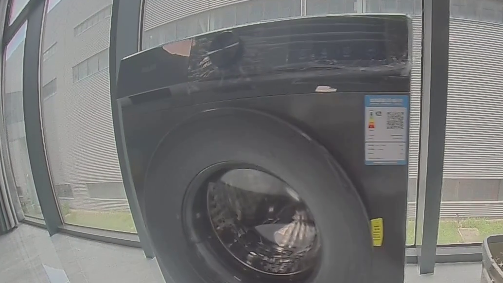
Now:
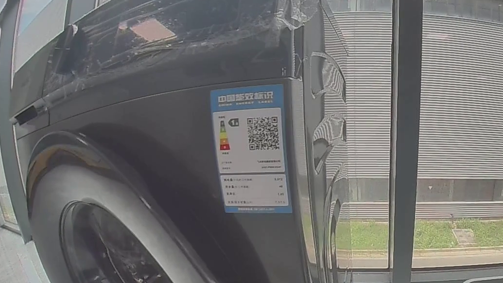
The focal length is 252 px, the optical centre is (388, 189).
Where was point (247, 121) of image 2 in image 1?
[387, 113]
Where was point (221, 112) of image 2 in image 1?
[371, 107]
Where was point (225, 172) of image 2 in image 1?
[369, 141]
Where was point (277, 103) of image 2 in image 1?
[404, 105]
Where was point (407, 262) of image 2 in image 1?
[432, 240]
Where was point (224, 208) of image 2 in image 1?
[364, 162]
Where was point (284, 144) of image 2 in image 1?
[406, 126]
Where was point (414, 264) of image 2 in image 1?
[436, 241]
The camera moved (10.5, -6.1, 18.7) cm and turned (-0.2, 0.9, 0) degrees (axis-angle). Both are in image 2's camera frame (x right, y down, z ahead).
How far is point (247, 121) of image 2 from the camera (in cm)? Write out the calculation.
Same point in image 1: (387, 113)
Lens distortion: too large to triangulate
Estimated depth: about 18.3 cm
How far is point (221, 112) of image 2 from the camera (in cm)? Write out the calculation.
Same point in image 1: (371, 107)
Lens distortion: too large to triangulate
Estimated depth: about 17.8 cm
